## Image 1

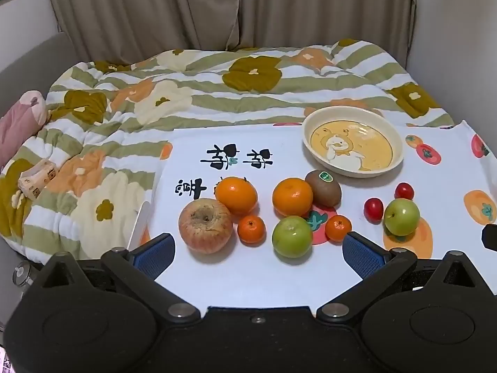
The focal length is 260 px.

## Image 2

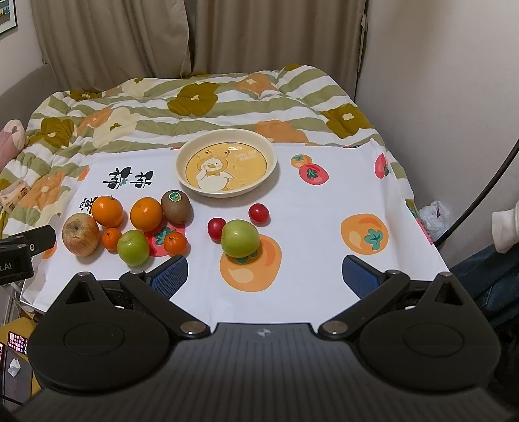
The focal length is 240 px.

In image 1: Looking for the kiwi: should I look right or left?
Right.
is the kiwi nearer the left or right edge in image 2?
Left.
